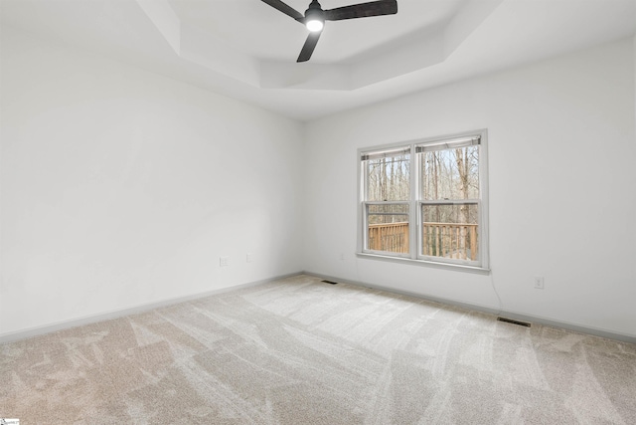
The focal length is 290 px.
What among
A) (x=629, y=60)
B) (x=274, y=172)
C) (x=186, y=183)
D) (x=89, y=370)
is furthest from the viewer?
(x=274, y=172)

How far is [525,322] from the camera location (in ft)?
9.43

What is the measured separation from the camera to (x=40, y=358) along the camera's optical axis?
2.15 m

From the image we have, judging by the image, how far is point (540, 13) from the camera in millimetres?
2186

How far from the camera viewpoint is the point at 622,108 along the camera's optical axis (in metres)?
2.49

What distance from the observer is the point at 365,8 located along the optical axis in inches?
83.2

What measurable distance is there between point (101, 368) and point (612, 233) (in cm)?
426

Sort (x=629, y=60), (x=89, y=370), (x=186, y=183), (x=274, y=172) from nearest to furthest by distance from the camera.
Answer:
(x=89, y=370) < (x=629, y=60) < (x=186, y=183) < (x=274, y=172)

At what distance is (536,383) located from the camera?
1863 millimetres

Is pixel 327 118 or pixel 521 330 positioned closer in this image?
pixel 521 330

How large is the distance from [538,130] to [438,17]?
149 centimetres

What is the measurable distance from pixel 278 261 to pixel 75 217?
2.64 metres

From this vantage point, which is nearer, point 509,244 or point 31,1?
point 31,1

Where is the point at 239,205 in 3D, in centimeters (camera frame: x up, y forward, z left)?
(10, 410, 111)

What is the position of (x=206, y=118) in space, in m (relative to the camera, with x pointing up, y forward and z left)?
(1.21, 3.71, 1.44)

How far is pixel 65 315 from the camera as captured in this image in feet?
8.81

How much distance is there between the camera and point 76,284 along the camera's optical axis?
2.75 metres

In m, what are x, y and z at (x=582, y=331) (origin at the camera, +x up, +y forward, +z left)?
(-1.10, 2.64, -2.43)

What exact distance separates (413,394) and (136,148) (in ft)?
11.2

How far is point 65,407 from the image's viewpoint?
1.62 m

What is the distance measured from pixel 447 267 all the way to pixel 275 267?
2509 millimetres

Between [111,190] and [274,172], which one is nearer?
[111,190]

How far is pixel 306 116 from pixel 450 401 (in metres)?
4.15
